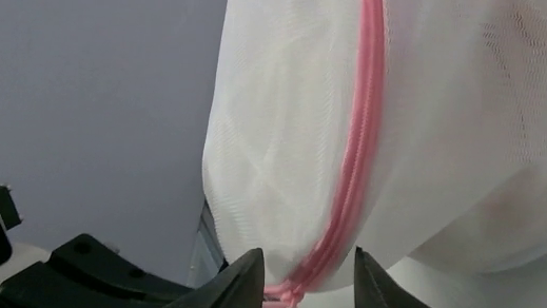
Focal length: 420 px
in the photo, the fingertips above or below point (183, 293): Above
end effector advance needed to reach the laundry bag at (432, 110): 2.8 cm
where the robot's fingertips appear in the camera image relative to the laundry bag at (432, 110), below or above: Below
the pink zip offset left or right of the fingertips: 0.8 cm to the left
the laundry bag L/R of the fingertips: Right
